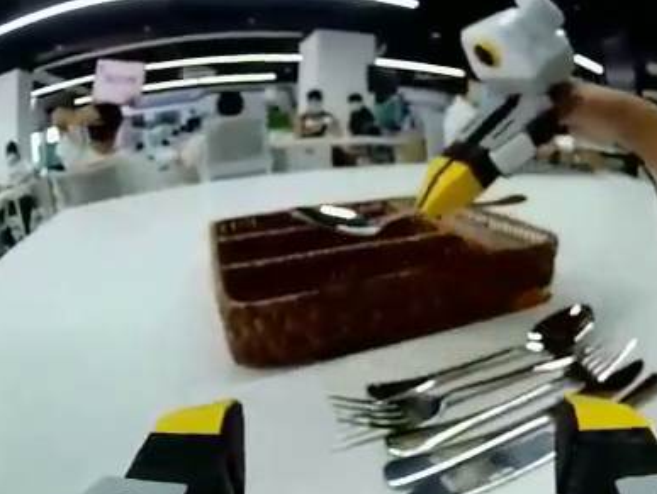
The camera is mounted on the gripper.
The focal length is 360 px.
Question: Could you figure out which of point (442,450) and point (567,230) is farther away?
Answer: Point (567,230)

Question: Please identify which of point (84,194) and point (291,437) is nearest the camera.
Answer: Point (291,437)

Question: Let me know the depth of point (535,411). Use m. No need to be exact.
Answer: 0.18 m

